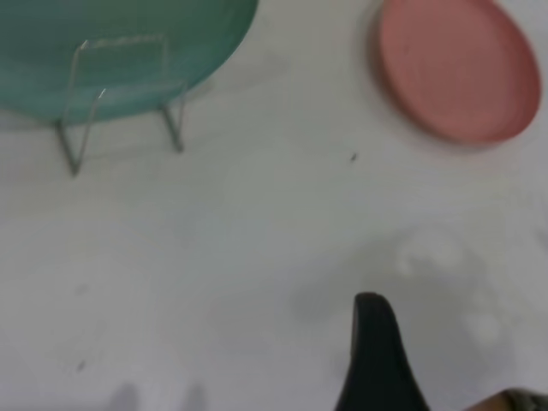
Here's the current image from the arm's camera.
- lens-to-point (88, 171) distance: 0.410 metres
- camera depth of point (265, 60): 0.498 metres
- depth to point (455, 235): 0.503 metres
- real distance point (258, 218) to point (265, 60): 0.159 metres
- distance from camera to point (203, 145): 0.448 metres
